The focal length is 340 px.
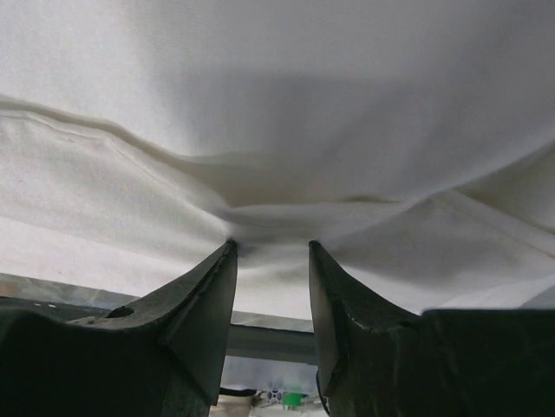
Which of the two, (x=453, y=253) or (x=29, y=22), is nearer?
(x=29, y=22)

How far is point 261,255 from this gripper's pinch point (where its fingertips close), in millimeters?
7

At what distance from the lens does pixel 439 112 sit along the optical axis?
87 mm

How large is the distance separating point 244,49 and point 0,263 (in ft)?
0.671

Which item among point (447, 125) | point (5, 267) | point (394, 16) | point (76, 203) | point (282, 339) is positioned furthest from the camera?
point (282, 339)

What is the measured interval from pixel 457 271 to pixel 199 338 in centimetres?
11.6

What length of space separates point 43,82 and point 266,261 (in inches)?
4.12

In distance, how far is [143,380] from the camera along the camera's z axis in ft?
0.191

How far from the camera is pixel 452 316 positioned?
0.033 metres

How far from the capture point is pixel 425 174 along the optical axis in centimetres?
10.5

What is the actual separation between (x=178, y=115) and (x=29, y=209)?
9.2cm

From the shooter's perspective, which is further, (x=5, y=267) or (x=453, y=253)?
(x=5, y=267)

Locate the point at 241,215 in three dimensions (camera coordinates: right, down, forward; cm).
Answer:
(-1.6, 0.3, 12.8)

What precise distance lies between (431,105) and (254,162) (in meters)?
0.053

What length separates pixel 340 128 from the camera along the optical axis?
94 mm

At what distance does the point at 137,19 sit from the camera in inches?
2.83

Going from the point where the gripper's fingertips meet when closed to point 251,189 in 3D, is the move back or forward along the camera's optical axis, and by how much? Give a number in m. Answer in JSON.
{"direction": "back", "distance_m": 0.032}

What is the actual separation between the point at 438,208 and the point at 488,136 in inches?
1.35

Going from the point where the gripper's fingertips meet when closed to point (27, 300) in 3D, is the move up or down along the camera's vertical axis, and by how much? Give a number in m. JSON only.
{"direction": "down", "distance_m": 0.048}

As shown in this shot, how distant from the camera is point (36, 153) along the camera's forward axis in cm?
11.1

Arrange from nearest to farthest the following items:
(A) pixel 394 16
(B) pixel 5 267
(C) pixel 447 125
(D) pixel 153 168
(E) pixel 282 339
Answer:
(A) pixel 394 16 < (C) pixel 447 125 < (D) pixel 153 168 < (B) pixel 5 267 < (E) pixel 282 339

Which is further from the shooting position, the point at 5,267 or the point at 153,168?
the point at 5,267

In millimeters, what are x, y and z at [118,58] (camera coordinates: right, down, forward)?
(-40, -35, 81)

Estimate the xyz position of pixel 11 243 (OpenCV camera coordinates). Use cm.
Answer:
(-13.8, 1.9, 17.0)

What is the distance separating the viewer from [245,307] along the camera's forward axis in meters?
0.213

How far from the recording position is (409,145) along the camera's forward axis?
9.6 cm

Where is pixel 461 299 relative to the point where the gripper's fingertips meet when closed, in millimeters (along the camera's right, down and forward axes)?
(96, 29, 24)
